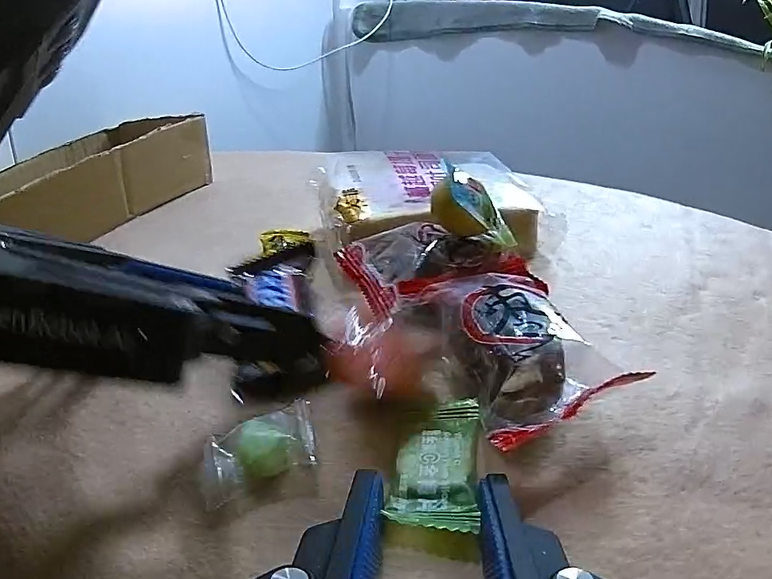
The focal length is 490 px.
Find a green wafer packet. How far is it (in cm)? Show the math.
Location: (432, 490)
Opposite edges: (396, 465), (476, 466)
Apparent size = √((476 − 396)² + (466 − 465)²) = 80 px
True size ≈ 2.2 cm
Distance from the camera = focal length × true size / apparent size = 490 × 2.2 / 80 = 13.5 cm
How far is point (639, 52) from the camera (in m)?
0.596
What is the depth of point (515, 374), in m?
0.131
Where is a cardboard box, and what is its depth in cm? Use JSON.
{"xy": [83, 189], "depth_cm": 27.2}
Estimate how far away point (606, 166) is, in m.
0.721
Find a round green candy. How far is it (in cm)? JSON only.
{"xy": [264, 447], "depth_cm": 13.1}
